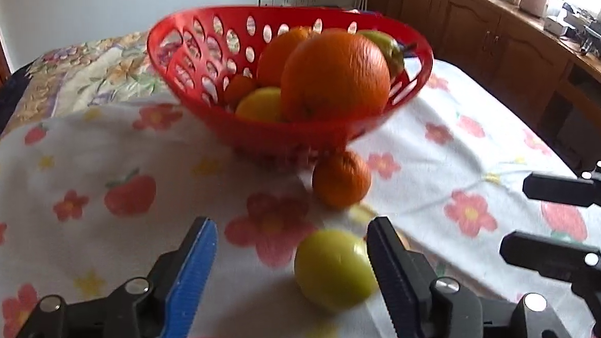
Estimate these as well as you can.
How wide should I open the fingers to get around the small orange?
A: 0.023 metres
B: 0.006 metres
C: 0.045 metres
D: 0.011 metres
C
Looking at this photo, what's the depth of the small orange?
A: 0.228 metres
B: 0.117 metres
A
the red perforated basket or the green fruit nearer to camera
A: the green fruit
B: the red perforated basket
A
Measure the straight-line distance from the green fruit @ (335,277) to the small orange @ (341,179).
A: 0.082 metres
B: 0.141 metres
A
